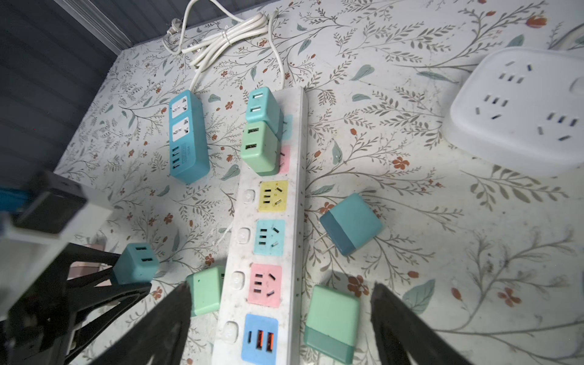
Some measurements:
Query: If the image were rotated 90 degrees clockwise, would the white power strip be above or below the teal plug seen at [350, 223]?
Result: above
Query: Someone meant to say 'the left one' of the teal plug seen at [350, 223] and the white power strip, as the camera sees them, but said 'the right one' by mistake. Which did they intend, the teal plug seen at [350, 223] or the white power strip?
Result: the white power strip
